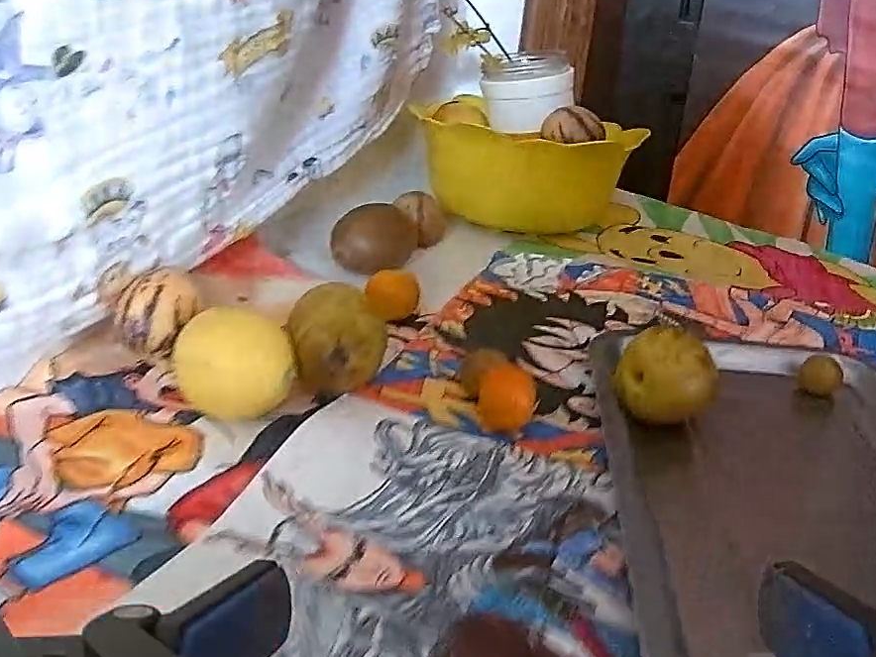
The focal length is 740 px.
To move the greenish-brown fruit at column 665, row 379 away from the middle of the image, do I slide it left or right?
right

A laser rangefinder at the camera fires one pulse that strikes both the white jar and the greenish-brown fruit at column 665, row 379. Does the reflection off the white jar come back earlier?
no

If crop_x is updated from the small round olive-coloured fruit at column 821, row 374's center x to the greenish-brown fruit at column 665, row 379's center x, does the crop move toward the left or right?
left

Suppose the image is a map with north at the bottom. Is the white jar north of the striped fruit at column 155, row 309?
no

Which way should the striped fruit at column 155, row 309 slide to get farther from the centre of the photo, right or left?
left

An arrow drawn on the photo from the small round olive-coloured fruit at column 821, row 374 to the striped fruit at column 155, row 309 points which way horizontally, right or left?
left

